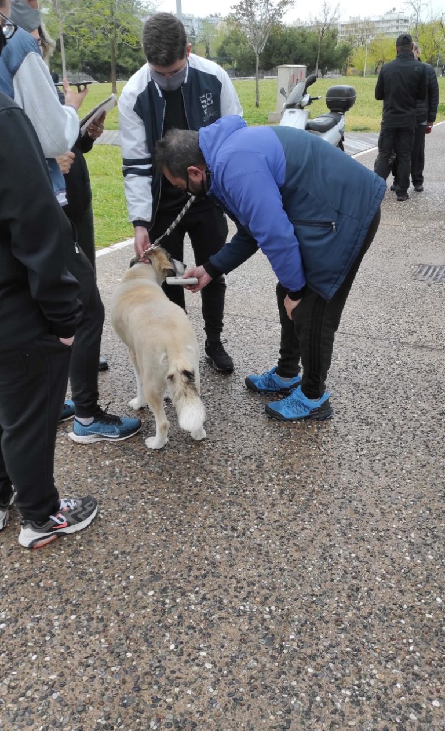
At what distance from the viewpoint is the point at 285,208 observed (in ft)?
8.97

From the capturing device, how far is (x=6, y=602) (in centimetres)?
226

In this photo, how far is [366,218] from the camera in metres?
2.75

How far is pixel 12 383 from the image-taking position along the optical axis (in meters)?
2.10

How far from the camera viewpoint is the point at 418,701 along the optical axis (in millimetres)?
1881

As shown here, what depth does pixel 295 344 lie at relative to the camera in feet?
12.1

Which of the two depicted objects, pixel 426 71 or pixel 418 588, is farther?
pixel 426 71

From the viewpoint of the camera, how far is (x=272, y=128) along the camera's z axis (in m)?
2.66

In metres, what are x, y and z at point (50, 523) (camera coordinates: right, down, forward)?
(-0.81, 0.75, 2.53)

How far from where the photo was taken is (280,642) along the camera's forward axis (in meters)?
2.09

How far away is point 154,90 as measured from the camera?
333cm

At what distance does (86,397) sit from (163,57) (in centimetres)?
201

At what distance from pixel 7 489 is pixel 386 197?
876cm

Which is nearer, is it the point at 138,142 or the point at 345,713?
the point at 345,713

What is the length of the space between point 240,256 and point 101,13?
108ft

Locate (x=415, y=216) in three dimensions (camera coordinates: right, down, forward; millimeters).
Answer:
(3046, -2352, 8461)

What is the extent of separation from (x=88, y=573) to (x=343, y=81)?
40.3 metres

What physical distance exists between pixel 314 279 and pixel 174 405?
102cm

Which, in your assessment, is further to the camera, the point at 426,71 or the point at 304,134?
the point at 426,71

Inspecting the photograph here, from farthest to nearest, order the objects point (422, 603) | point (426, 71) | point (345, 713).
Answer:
1. point (426, 71)
2. point (422, 603)
3. point (345, 713)

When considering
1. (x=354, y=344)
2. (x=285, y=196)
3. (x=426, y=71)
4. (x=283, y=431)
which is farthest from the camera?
(x=426, y=71)

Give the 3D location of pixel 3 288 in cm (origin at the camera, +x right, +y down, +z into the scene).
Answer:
(-79, -28, 194)

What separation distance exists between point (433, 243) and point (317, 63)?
1907 inches
